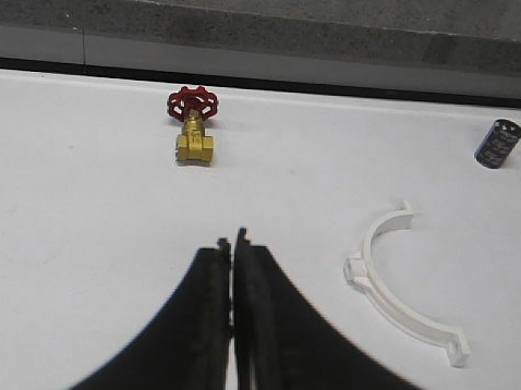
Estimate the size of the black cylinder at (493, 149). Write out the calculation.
Physical size: about 5.4 cm
Edges: (483, 165), (513, 122)
Size in the image = sqrt((513 - 483)^2 + (165 - 122)^2) = 52 px
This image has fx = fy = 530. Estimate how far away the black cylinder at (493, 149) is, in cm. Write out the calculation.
Depth = focal length * physical size / size in the image = 530 * 5.4 / 52 = 55.0 cm
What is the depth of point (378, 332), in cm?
40.8
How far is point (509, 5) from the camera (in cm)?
61.8
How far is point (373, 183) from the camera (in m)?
0.53
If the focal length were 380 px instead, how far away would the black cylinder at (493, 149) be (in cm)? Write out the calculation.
Depth = focal length * physical size / size in the image = 380 * 5.4 / 52 = 39.5 cm
